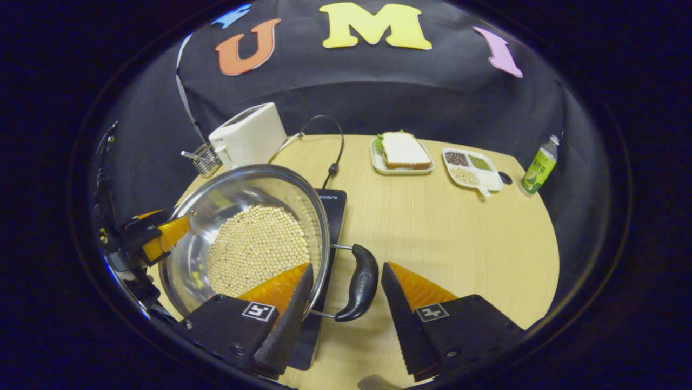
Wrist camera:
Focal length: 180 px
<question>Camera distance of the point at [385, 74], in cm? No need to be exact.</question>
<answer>It's 42cm away.</answer>
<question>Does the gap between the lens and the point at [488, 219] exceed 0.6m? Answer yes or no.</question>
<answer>No</answer>
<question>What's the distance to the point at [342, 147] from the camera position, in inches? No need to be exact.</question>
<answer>Somewhere near 19in.</answer>
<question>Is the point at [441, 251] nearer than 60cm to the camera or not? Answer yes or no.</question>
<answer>Yes</answer>
